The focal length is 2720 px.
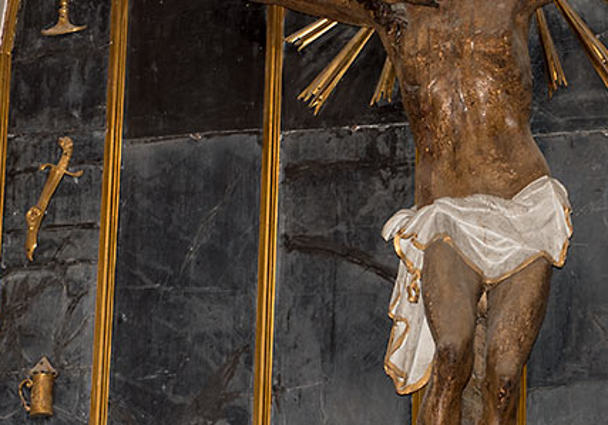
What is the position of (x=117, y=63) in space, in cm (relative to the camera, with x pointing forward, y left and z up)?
(1029, 70, 56)

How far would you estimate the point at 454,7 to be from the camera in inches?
376

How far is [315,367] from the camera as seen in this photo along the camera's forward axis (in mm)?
9686

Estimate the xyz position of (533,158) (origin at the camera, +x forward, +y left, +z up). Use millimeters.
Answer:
(9409, -795, 188)

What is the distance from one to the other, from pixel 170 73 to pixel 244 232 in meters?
0.73

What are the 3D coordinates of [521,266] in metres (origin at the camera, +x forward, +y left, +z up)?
(9.25, -0.74, -0.18)

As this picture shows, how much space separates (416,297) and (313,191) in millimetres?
760

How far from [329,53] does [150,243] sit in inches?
38.4

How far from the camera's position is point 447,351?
905 cm

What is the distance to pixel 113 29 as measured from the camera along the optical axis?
10361 mm

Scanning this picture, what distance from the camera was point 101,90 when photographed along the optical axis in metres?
10.3

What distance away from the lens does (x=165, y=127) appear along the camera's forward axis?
10.2m

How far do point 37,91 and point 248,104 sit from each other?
84 centimetres

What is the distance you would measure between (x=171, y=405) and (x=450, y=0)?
69.2 inches

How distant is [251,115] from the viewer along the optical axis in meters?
10.1

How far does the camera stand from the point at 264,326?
32.1 ft

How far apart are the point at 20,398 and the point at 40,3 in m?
1.59

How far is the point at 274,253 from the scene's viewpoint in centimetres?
988
